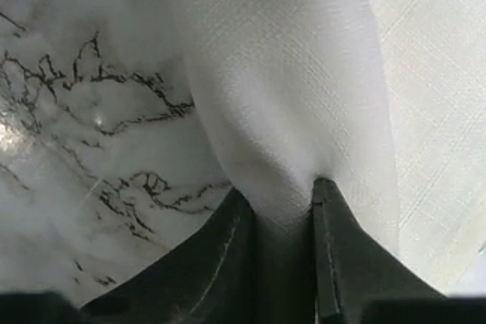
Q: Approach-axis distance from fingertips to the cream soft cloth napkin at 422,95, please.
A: Along the tool axis, the cream soft cloth napkin at 422,95 sits beyond the tool tip by 3.4 cm.
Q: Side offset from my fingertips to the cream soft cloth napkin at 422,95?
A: The side offset from the fingertips to the cream soft cloth napkin at 422,95 works out to 3.8 cm to the right.
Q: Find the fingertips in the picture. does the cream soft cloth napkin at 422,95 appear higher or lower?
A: The cream soft cloth napkin at 422,95 is higher in the picture.
